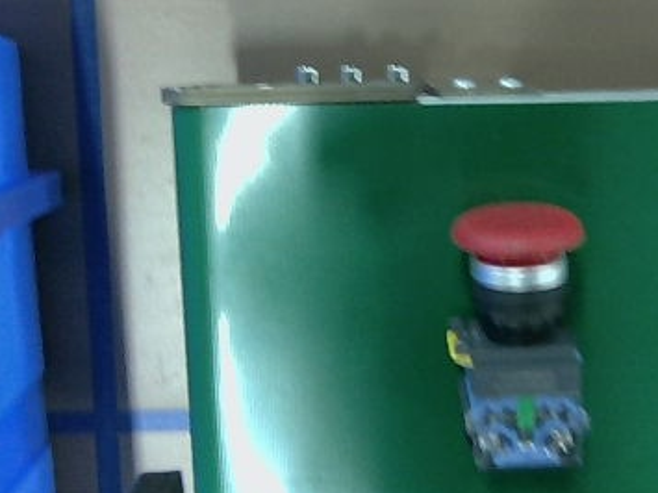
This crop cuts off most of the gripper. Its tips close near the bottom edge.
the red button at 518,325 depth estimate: 10.8 in.
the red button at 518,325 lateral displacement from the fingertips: Right 1.1 in.
